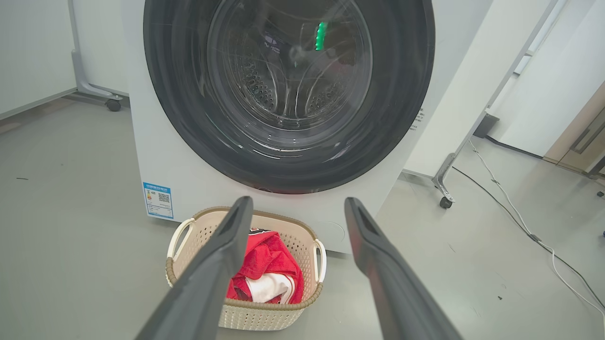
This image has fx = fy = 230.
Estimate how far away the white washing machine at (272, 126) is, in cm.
43.8
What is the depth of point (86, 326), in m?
0.347
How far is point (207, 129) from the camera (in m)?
0.421
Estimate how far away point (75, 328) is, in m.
0.338
